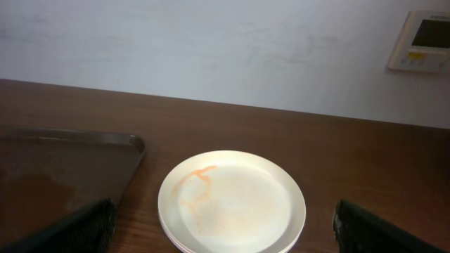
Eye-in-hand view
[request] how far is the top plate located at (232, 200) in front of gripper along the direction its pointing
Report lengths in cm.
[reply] ~17cm.
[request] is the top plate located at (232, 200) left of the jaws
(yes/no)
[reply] No.
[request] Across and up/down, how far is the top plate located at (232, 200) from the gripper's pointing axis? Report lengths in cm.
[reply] 1cm right; 15cm down.
